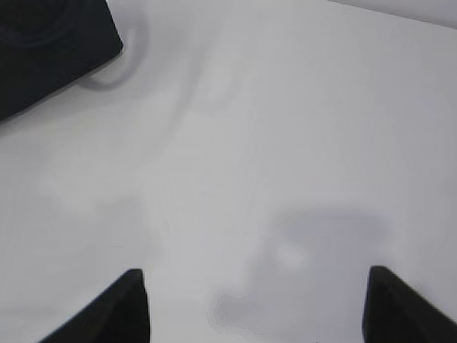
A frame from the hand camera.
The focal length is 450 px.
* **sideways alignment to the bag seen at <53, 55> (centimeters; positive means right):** -18.1
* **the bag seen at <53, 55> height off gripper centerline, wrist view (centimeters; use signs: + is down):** -2.4
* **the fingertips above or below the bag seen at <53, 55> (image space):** below
